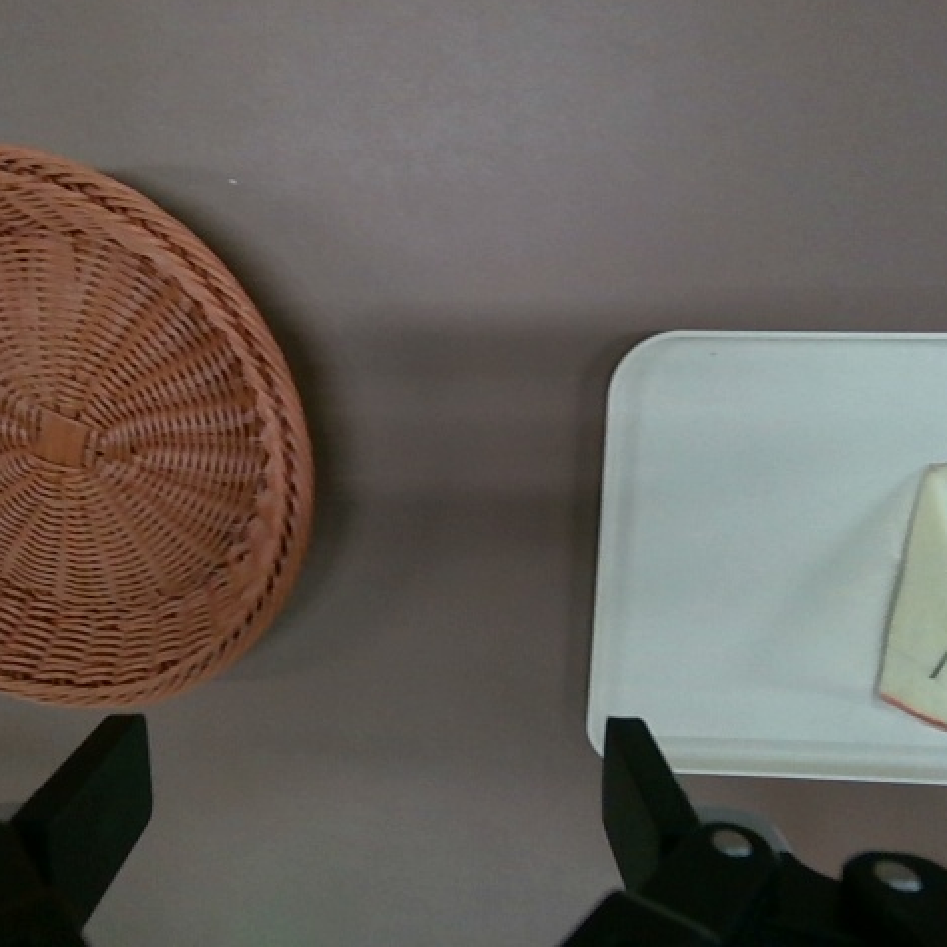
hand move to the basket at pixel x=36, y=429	left: 20.9 cm; up: 3.5 cm; forward: 27.3 cm
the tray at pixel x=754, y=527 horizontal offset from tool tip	right: 18.5 cm
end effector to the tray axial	25.8 cm
